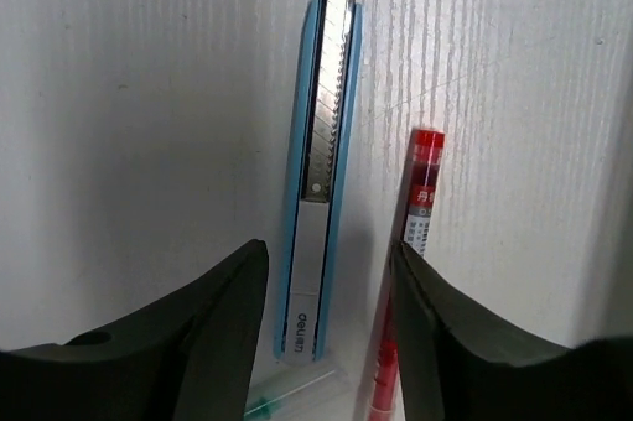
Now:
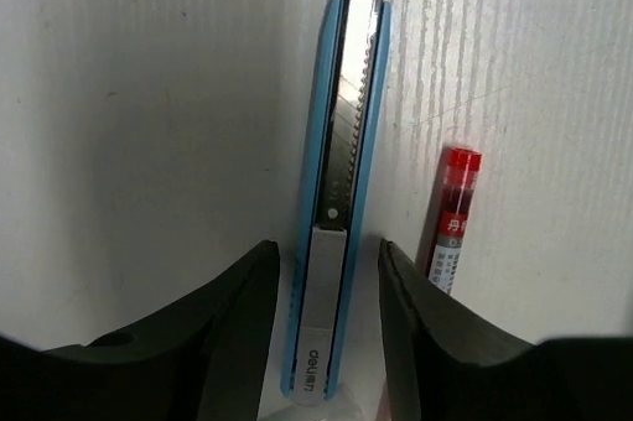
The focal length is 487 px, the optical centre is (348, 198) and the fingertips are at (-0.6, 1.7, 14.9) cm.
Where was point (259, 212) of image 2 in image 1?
[251, 188]
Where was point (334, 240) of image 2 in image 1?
[318, 211]
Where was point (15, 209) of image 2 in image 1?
[33, 192]
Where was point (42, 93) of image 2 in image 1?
[61, 87]
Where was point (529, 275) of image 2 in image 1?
[493, 243]
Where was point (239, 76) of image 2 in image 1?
[233, 69]
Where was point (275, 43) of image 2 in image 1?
[264, 41]
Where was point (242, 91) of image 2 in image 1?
[235, 82]
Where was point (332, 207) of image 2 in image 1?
[316, 182]
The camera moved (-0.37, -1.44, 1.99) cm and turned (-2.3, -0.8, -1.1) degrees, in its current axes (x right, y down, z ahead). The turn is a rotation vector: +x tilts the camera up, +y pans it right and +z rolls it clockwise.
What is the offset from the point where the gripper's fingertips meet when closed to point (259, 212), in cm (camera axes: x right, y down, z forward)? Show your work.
In image 1: (251, 188)
Lens distortion: small
With the camera's turn undone = (251, 188) rotated by (2.3, 0.8, 1.1) degrees = (258, 167)
Disparity in y = 167 - 212 = -45 px
Pixels from centre = 167 - 198 = -31 px
Depth = (focal length * move down - pixels from centre * move ahead) / disparity = (487 * (-1.44) - (-31) * 1.99) / (-45) = (-701.28 - (-61.69)) / (-45) = -639.59 / (-45) = 14.2 cm
Right of the camera = (x - centre x) * depth / focal length = (259 - 348) * 14.2 / 487 = -2.6 cm
Down from the camera = (y - centre y) * depth / focal length = (212 - 198) * 14.2 / 487 = 0.4 cm
From the fingertips = (right, down, depth) - fingertips = (-2.6, 0.4, 14.2) - (-0.6, 1.7, 14.9) = (-2.0, -1.3, -0.7) cm
Between the fingers? maybe
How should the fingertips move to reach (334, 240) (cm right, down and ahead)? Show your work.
In image 1: (318, 211)
Lens distortion: small
With the camera's turn undone = (318, 211) rotated by (2.3, 0.8, 1.1) degrees = (325, 191)
Disparity in y = 191 - 240 = -49 px
Pixels from centre = 191 - 198 = -7 px
Depth = (focal length * move down - pixels from centre * move ahead) / disparity = (487 * (-1.44) - (-7) * 1.99) / (-49) = (-701.28 - (-13.93)) / (-49) = -687.35 / (-49) = 14.0 cm
Right of the camera = (x - centre x) * depth / focal length = (334 - 348) * 14.0 / 487 = -0.4 cm
Down from the camera = (y - centre y) * depth / focal length = (240 - 198) * 14.0 / 487 = 1.2 cm
From the fingertips = (right, down, depth) - fingertips = (-0.4, 1.2, 14.0) - (-0.6, 1.7, 14.9) = (0.2, -0.5, -0.9) cm
Between the fingers? yes
